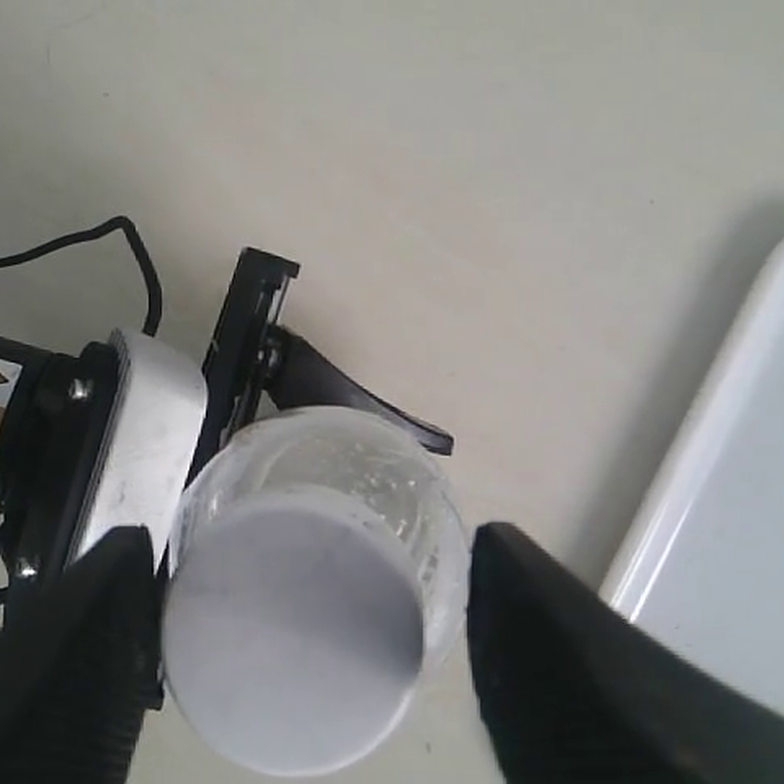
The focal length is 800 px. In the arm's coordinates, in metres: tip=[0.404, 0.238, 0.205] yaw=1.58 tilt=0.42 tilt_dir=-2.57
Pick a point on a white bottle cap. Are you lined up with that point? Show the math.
White bottle cap: at (296, 624)
Where the gripper would land: (317, 586)
Offset right in the image ~ -0.001 m
Offset up in the image ~ -0.003 m
Image right, in the arm's axes = (cos(yaw), sin(yaw)) = (cos(1.58), sin(1.58)) = (-0.009, 1.000)
Image up, in the arm's axes = (-sin(yaw), cos(yaw)) = (-1.000, -0.009)
Move = offset right * image right + offset up * image up = -0.001 * (-0.009, 1.000) + (-0.003) * (-1.000, -0.009) = (0.003, -0.001) m
New position = tip + move = (0.404, 0.238) + (0.003, -0.001) = (0.407, 0.237) m
Length of the move = sqrt(0.003**2 + (-0.001)**2) = 0.003 m
Lined up (within 0.02 m)? 0.003 < 0.02, so yes
